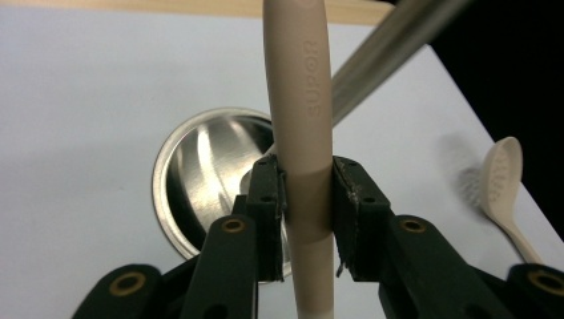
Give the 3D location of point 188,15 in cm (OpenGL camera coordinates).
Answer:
(-9.3, 14.5, -28.7)

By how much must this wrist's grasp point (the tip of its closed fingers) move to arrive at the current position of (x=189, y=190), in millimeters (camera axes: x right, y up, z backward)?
(-76, -15, -95)

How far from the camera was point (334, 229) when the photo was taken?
0.098m

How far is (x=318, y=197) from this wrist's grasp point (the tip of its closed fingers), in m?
0.019

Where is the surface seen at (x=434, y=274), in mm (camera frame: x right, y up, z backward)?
(28, -21, -53)

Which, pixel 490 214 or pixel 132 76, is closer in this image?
pixel 132 76

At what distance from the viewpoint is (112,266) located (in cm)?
16.9

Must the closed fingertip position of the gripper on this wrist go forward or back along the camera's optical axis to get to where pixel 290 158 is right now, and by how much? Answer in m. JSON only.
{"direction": "back", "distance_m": 0.022}

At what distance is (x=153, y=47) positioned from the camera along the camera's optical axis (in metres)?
0.249

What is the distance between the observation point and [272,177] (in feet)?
0.289

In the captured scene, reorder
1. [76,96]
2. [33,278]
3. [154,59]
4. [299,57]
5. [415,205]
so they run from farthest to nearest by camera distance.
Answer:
[415,205] > [154,59] > [76,96] > [33,278] > [299,57]

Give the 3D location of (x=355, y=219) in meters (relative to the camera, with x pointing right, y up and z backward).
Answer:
(0.019, -0.016, -0.075)

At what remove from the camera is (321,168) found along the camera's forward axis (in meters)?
0.093

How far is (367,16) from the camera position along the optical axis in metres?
0.489

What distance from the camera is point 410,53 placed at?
112 millimetres

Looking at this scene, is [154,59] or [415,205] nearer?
[154,59]

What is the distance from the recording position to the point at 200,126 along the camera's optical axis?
0.235 m

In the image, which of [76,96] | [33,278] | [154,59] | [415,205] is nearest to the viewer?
[33,278]

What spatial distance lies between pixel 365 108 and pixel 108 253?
30.1 cm

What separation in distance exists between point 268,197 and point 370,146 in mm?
272

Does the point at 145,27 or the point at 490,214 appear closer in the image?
the point at 145,27

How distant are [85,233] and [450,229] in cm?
35.1

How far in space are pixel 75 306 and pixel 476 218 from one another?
16.32 inches

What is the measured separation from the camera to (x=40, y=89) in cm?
19.2

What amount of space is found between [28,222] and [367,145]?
0.969ft

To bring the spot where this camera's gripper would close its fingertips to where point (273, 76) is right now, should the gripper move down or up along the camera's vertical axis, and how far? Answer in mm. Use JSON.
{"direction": "up", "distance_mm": 32}

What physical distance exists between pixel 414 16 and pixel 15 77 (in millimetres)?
238
